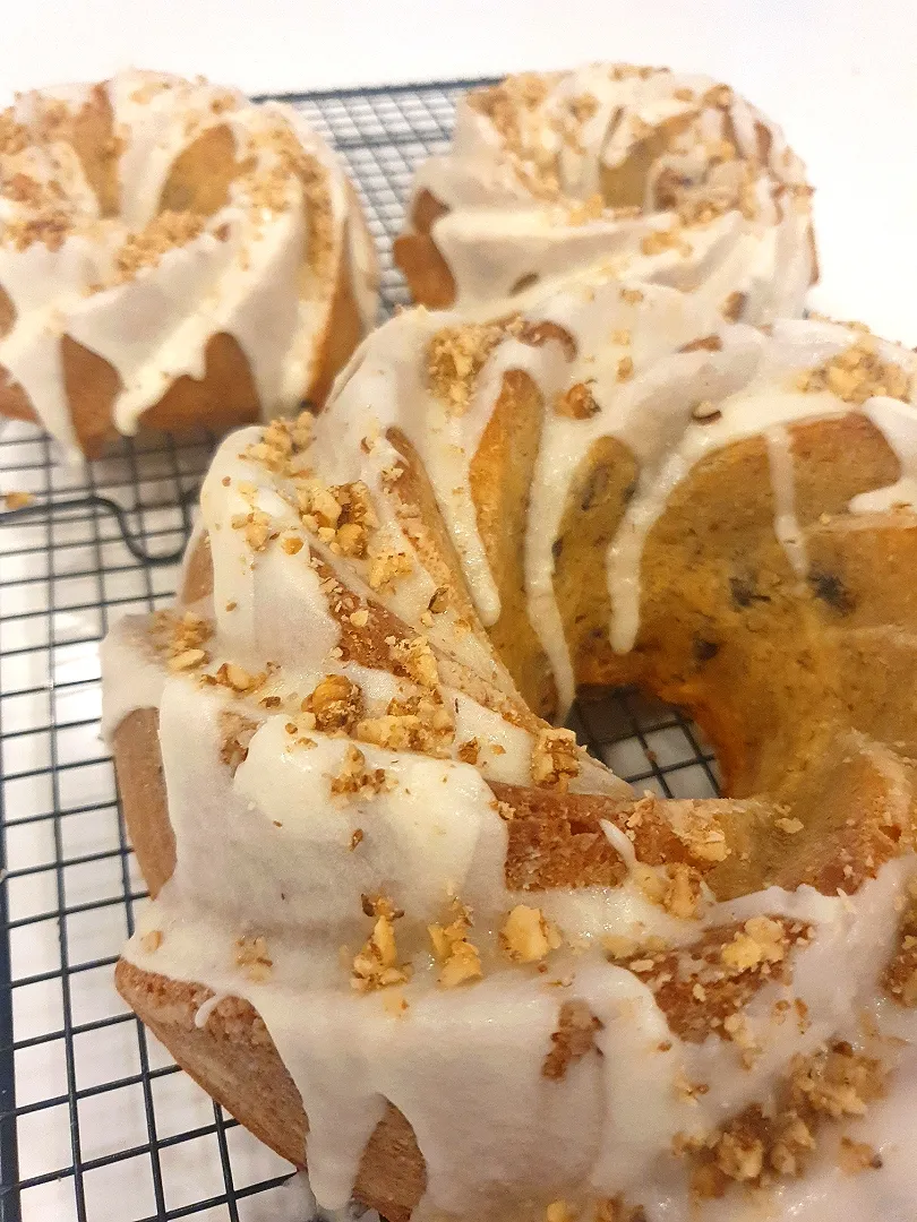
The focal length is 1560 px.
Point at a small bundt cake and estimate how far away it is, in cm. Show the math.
Position in the image: (611, 192)
Edge pixels: (413, 188), (810, 196)
Span in the image = √((810 - 413)² + (196 - 188)²) = 397 px
True span ≈ 14.0 cm
Distance = focal length × true span / span in the image = 1560 × 14.0 / 397 = 55.0 cm
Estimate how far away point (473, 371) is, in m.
0.40
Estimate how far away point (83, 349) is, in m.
0.51
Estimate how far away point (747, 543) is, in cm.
40.4
